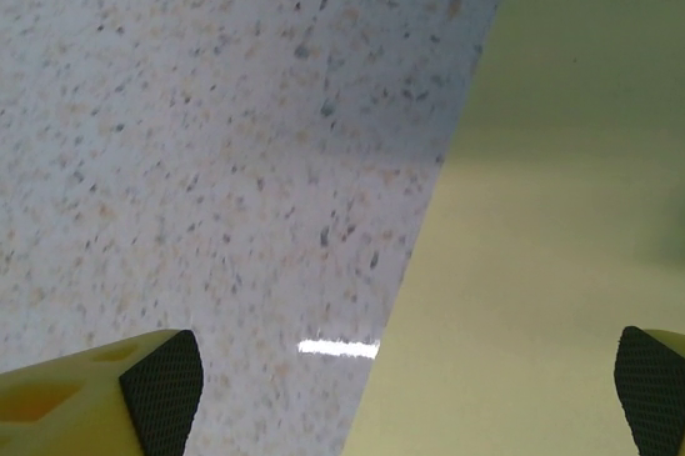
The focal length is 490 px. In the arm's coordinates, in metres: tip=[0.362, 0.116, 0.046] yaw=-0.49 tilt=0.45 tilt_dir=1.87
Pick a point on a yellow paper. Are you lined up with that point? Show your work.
Yellow paper: at (618, 189)
Where the gripper would land: (457, 282)
Offset right in the image ≈ 0.039 m
Offset up in the image ≈ 0.027 m
Image right, in the arm's axes = (cos(yaw), sin(yaw)) = (cos(-0.49), sin(-0.49)) = (0.882, -0.471)
Image up, in the arm's axes = (-sin(yaw), cos(yaw)) = (0.471, 0.882)
Move = offset right * image right + offset up * image up = 0.039 * (0.882, -0.471) + 0.027 * (0.471, 0.882) = (0.047, 0.005) m
Target = tip + move = (0.362, 0.116) + (0.047, 0.005) = (0.409, 0.121) m
Length of the move = sqrt(0.047^2 + 0.005^2) = 0.047 m
Lined up (within 0.02 m)? 0.047 >= 0.02, so no
